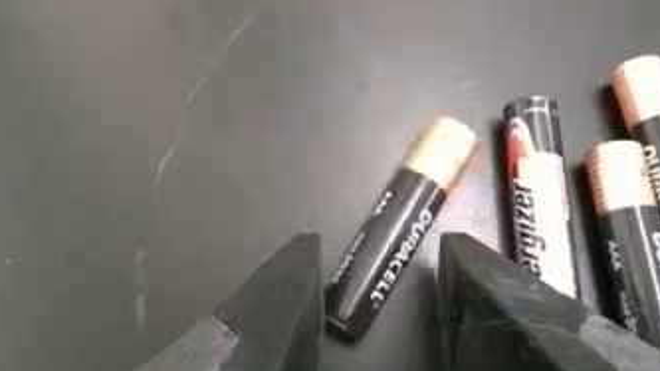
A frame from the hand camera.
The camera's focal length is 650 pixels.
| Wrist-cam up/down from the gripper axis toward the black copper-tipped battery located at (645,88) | up |
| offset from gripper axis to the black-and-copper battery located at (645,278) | 4.6 centimetres to the right, 0.3 centimetres down |
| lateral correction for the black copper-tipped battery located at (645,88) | right |
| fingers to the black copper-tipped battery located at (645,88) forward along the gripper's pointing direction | 2.3 centimetres |
